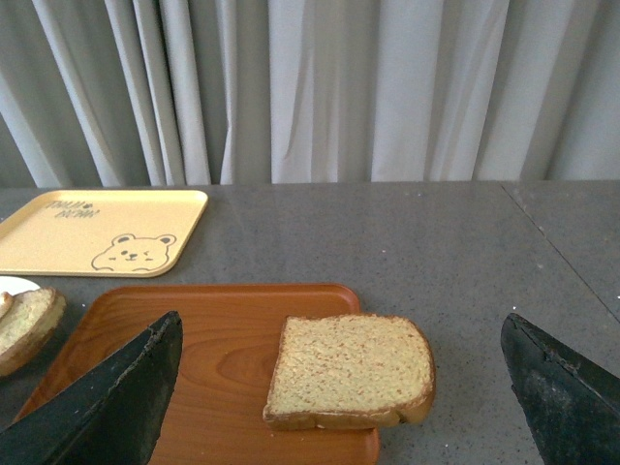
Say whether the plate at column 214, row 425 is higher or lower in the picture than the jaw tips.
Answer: Lower.
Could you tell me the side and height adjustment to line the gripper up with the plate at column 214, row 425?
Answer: Left by 9.0 centimeters, down by 23.5 centimeters.
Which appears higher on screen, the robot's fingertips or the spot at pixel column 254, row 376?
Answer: The robot's fingertips.
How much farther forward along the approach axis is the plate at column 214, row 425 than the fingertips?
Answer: 12.7 centimeters.
